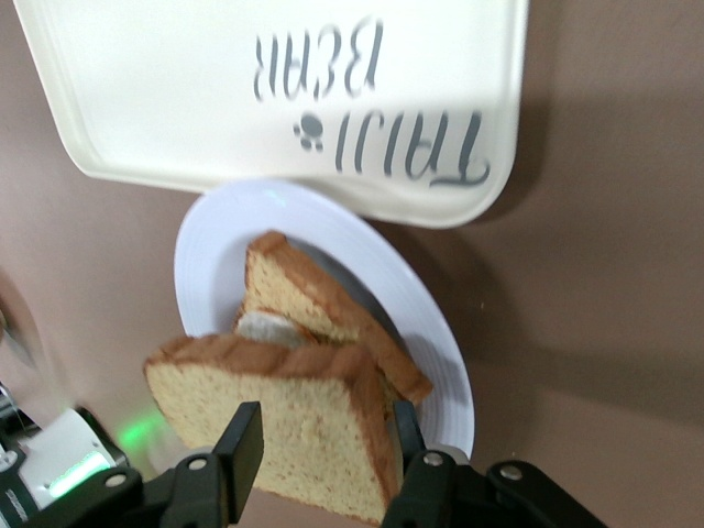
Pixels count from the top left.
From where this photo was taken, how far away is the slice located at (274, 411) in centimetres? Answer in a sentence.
As far as I can tell, the slice located at (274, 411) is 20.3cm from the camera.
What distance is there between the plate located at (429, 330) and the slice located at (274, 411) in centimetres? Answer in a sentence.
Taking depth into account, the plate located at (429, 330) and the slice located at (274, 411) are 8.4cm apart.
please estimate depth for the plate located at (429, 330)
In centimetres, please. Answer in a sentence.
Along the camera's viewing axis, the plate located at (429, 330) is 18.8cm out.
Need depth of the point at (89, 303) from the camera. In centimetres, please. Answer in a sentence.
The point at (89, 303) lies at roughly 51.7cm from the camera.
